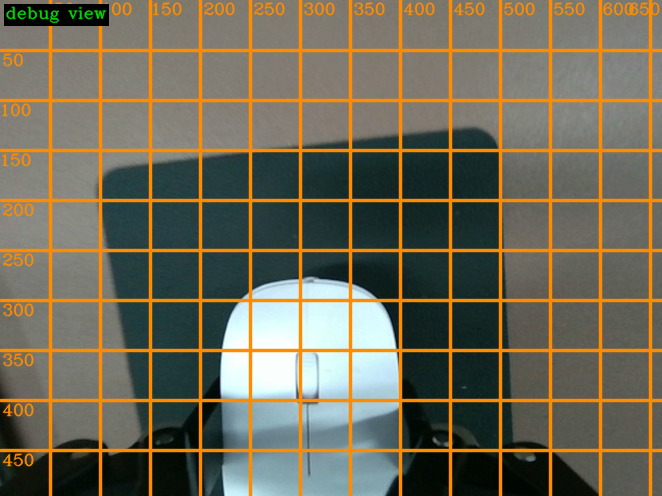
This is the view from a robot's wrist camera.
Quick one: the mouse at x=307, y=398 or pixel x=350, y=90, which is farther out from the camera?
pixel x=350, y=90
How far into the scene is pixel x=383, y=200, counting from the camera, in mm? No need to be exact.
174
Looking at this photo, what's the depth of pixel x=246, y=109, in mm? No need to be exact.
173
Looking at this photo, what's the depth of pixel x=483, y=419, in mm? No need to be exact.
183
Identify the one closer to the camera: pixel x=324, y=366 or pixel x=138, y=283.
pixel x=324, y=366
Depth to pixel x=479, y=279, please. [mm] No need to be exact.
176
